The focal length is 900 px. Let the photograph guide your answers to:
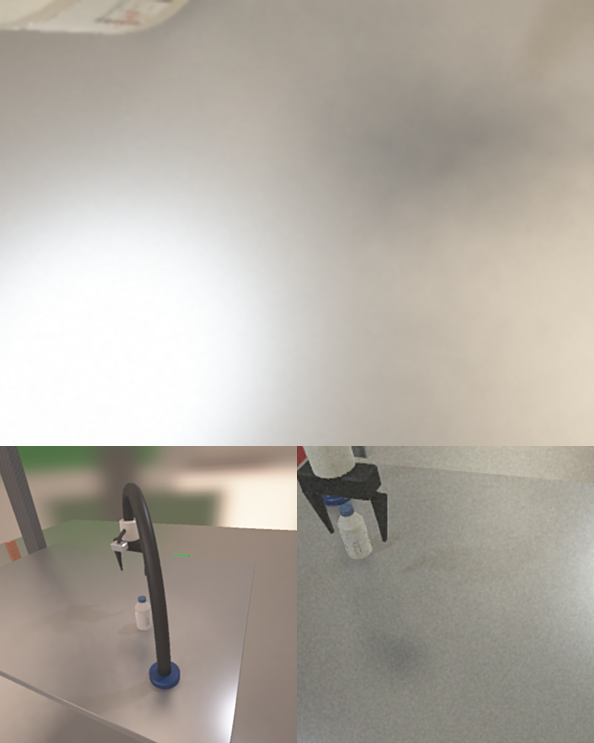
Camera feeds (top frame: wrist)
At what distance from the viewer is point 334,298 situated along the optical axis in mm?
288

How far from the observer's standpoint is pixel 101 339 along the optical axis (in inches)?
11.90

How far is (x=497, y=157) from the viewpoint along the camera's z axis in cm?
27.2

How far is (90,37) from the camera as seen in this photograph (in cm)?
28.4
